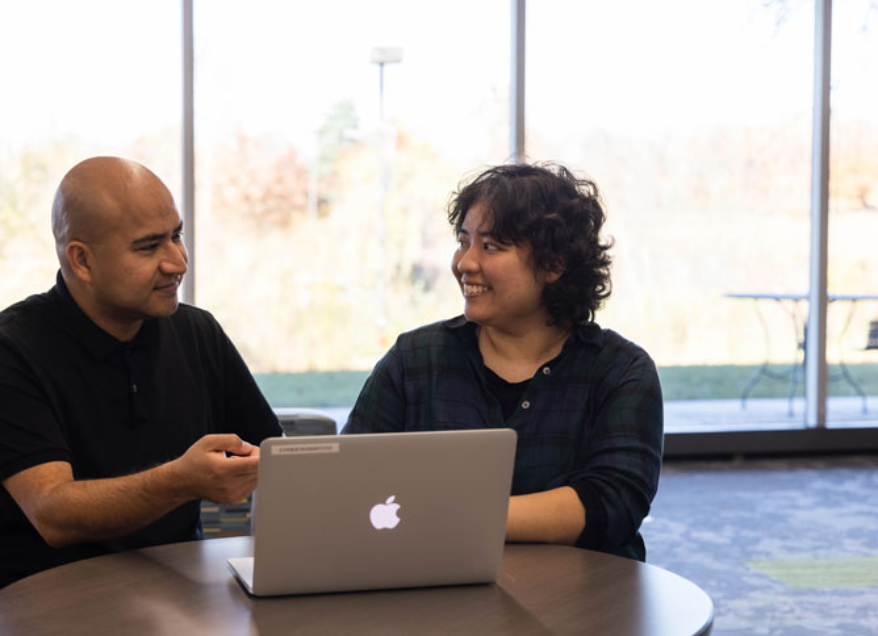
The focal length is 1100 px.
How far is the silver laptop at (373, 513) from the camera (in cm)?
151.4
